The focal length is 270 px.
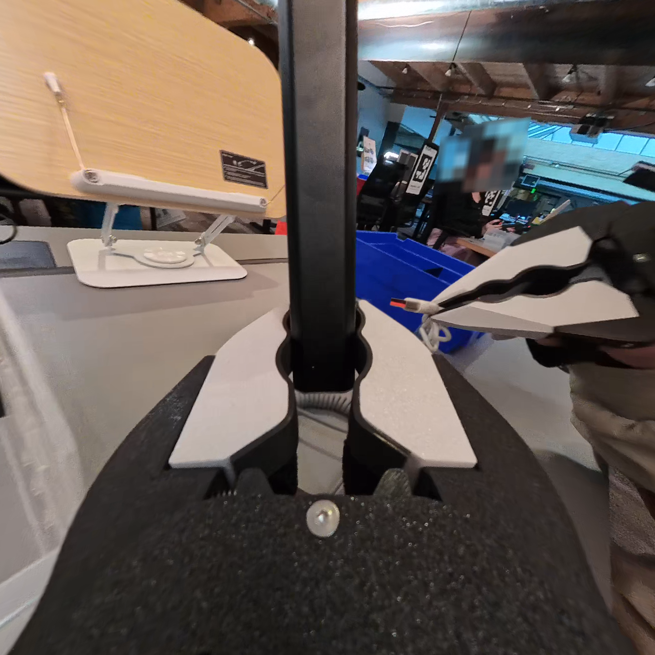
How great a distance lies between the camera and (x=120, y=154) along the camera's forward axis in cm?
29.6

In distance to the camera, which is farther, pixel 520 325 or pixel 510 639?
pixel 520 325

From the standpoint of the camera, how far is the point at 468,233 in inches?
74.50

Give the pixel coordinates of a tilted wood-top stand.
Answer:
[142, 106]

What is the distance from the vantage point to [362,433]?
0.070m

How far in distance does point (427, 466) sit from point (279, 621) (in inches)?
1.51

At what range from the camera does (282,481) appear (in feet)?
0.656

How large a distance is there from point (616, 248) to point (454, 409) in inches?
6.92

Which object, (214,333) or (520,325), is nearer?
(520,325)

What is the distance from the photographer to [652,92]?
14.889ft

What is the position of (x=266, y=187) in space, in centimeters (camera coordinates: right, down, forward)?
(-9.2, -21.3, 41.7)

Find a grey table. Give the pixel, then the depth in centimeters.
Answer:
(106, 336), 27.9 centimeters

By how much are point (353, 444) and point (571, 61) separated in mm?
4825

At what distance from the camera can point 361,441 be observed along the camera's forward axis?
0.071 m

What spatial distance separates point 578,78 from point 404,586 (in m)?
7.638

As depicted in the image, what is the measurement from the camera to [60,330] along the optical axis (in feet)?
0.887

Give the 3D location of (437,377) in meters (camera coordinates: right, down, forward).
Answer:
(0.034, 0.015, 0.084)

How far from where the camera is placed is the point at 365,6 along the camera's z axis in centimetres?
364.5

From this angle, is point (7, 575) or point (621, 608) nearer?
point (7, 575)

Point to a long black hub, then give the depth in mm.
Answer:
(319, 177), 88 mm
